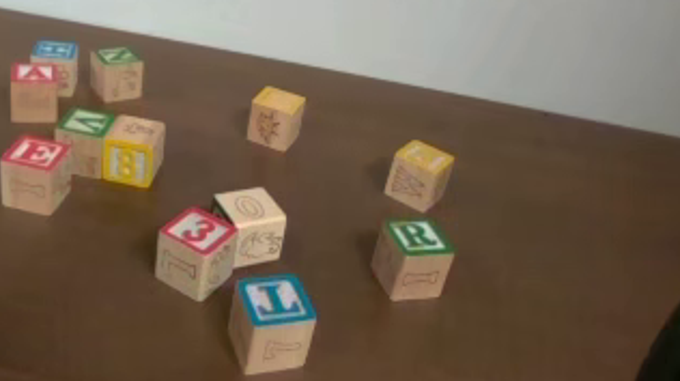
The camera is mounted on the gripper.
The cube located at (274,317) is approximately 3.9 cm in width.
